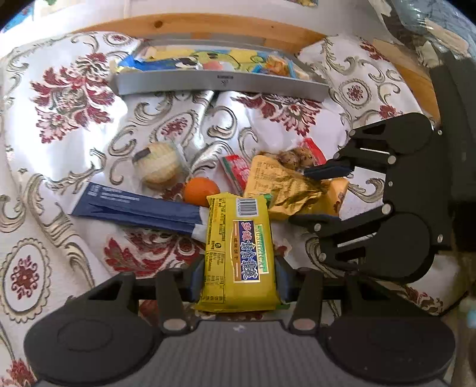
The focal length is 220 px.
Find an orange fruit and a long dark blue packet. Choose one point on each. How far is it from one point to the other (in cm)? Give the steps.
Orange fruit: pixel (200, 190), depth ≈ 20.9 cm
Long dark blue packet: pixel (134, 208), depth ≈ 19.0 cm
Gap across the image ≈ 6.4 cm
Depth gap = 20.9 - 19.0 = 1.9 cm
Straight-line distance = √(gap across the image² + depth gap²) = √(6.4² + 1.9²) = 6.7 cm
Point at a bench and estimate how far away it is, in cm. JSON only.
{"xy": [59, 119], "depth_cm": 20.4}
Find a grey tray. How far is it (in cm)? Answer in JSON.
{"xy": [220, 84], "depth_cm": 29.3}
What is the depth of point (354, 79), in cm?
35.0
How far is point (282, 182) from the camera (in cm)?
20.7
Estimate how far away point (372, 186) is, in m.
0.258
